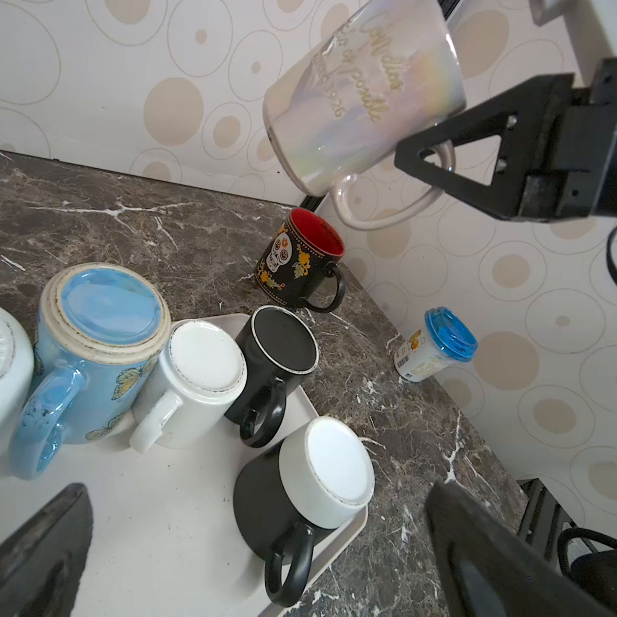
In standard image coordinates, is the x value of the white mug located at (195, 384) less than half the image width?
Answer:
yes
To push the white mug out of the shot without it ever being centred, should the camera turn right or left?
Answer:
right
